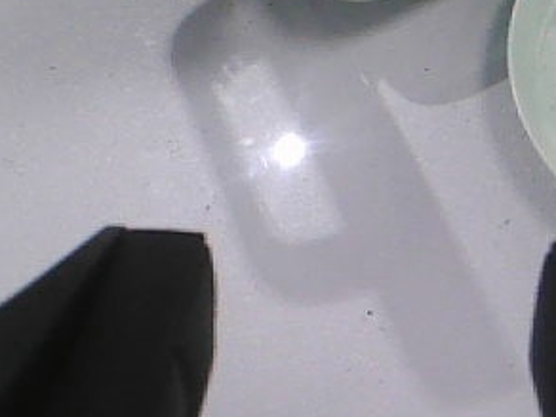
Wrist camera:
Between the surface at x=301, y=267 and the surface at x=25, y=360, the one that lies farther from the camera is the surface at x=301, y=267.
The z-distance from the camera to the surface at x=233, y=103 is 17 inches.
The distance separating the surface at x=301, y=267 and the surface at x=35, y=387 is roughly 12 inches.
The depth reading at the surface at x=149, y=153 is 17 inches.
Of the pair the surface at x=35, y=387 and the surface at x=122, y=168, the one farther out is the surface at x=122, y=168.
